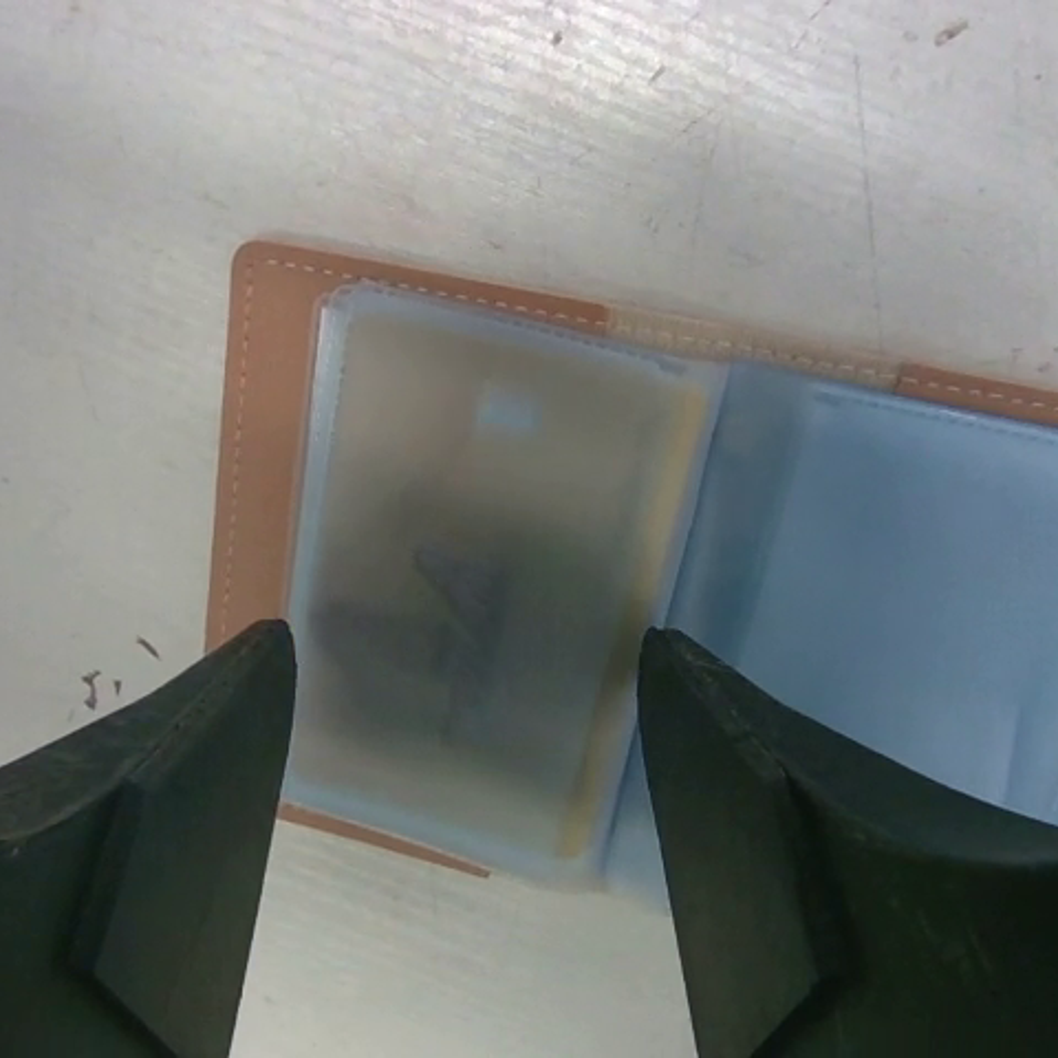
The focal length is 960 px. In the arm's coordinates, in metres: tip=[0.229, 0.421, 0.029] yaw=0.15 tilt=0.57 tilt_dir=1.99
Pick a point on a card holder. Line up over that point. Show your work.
Card holder: pixel (959, 508)
Going straight down, the gripper lands at: (473, 618)
Offset right in the image ~ 0.070 m
Offset up in the image ~ 0.025 m
Image right, in the arm's axes = (cos(yaw), sin(yaw)) = (cos(0.15), sin(0.15)) = (0.989, 0.149)
Image up, in the arm's axes = (-sin(yaw), cos(yaw)) = (-0.149, 0.989)
Move = offset right * image right + offset up * image up = 0.070 * (0.989, 0.149) + 0.025 * (-0.149, 0.989) = (0.066, 0.035) m
New position = tip + move = (0.229, 0.421) + (0.066, 0.035) = (0.295, 0.456) m
Length of the move = sqrt(0.066**2 + 0.035**2) = 0.075 m
Lined up already (within 0.02 m)? 0.075 >= 0.02, so no
